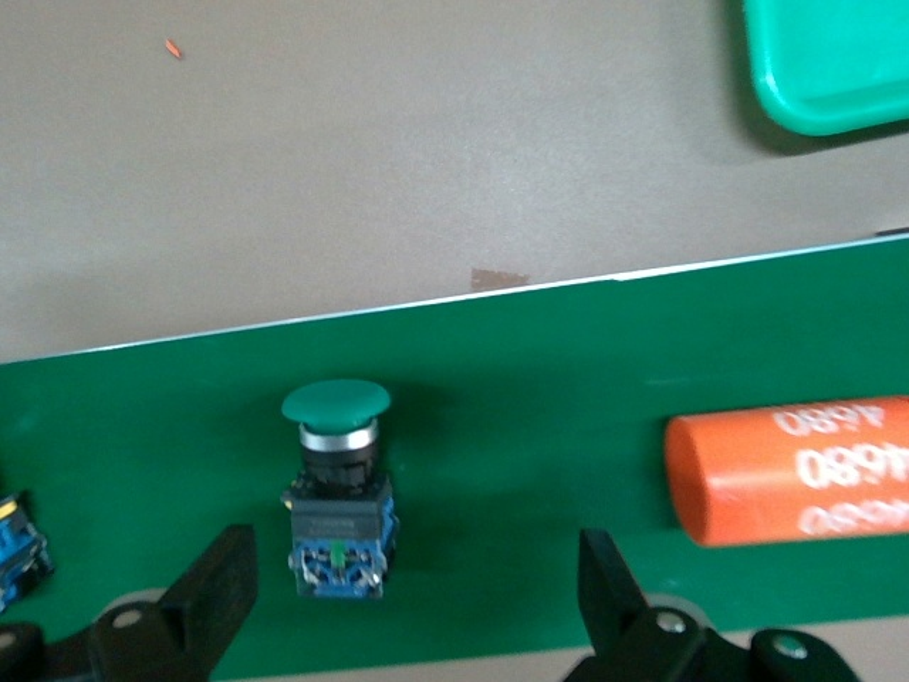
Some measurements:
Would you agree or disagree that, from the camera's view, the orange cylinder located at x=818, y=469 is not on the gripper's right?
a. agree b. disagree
b

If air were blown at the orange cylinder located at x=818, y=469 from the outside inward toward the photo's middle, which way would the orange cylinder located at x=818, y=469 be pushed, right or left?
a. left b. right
a

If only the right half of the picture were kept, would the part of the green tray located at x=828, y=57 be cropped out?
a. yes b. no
b

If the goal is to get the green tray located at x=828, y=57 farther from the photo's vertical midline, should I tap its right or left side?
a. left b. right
a

